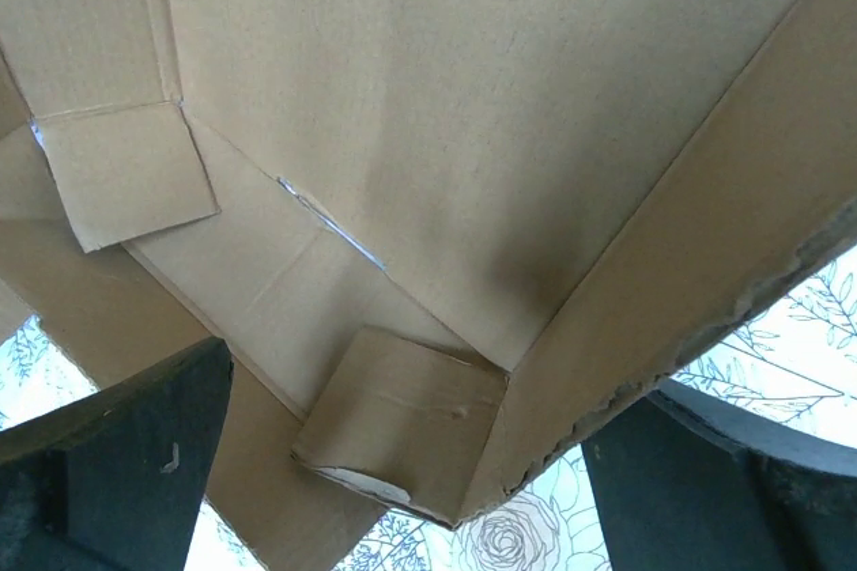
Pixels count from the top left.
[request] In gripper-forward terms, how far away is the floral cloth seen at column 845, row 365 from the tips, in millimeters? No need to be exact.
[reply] 17
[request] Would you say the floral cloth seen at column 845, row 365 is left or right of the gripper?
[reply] right
